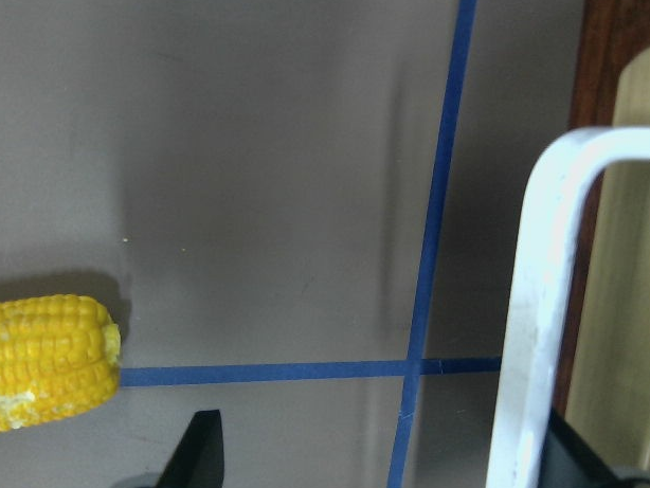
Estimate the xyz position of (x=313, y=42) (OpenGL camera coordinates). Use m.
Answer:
(-0.005, 0.098, -0.239)

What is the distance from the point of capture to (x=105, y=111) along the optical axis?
22.1 centimetres

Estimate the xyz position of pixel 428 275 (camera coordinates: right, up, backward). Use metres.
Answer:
(0.060, -0.019, -0.286)

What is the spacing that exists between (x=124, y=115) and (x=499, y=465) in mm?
204

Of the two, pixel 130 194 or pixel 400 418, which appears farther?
pixel 400 418

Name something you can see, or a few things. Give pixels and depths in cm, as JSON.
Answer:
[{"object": "white metal handle", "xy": [539, 305], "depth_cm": 12.0}]

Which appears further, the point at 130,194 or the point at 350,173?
the point at 350,173

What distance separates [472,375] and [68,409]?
22.7cm

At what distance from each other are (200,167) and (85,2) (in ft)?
0.274

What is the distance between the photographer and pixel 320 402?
0.285 metres

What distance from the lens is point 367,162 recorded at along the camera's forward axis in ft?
0.853

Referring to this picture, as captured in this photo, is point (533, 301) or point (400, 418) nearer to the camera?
point (533, 301)

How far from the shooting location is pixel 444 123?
0.267 metres

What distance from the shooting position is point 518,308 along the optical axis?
0.127 m

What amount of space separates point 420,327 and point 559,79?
164mm

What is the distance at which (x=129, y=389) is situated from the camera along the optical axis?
252mm

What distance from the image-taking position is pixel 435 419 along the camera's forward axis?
1.018 feet

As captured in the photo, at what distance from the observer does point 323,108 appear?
0.811 ft
